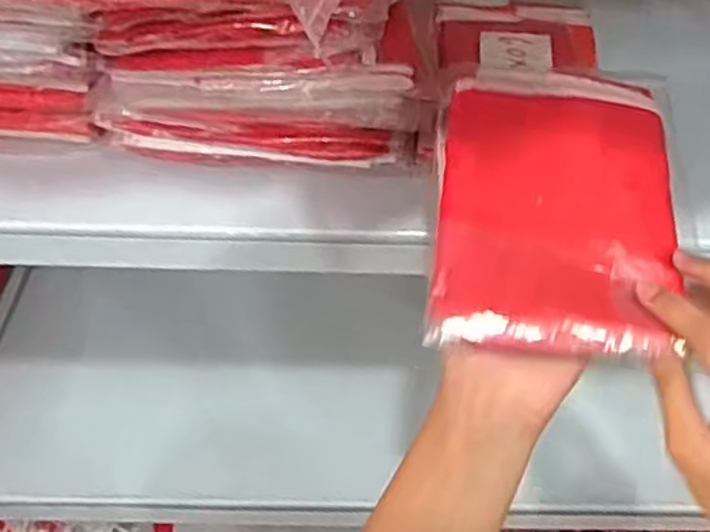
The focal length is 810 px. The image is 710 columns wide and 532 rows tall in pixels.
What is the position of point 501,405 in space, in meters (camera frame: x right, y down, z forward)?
(0.068, 0.063, 0.375)

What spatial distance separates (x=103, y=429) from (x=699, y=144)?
0.647 meters

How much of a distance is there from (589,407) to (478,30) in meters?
0.384

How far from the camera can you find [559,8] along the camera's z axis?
25.67 inches

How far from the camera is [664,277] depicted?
1.235 ft

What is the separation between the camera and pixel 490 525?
14.98 inches

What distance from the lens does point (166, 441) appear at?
2.907 ft

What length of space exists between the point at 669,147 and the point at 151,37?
29.0cm

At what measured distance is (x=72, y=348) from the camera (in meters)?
0.895

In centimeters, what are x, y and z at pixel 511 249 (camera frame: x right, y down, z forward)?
(7.6, -0.8, 38.7)

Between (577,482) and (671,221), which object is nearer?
(671,221)

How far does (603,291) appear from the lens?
1.213 feet

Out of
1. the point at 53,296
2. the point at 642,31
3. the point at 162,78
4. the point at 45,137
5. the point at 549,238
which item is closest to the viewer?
the point at 549,238

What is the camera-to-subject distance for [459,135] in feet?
1.391

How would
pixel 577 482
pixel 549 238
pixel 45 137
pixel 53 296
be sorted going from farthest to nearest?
pixel 53 296, pixel 577 482, pixel 45 137, pixel 549 238

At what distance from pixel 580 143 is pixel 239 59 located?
0.200 meters

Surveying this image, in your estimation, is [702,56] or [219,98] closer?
[219,98]

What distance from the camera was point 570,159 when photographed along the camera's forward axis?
416 millimetres

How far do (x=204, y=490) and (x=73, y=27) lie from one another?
548 millimetres

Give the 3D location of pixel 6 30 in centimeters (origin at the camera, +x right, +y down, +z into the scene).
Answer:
(-19.6, -13.5, 47.4)

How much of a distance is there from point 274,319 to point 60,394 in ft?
0.739

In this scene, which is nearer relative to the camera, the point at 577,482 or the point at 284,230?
the point at 284,230

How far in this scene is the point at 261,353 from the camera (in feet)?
2.954
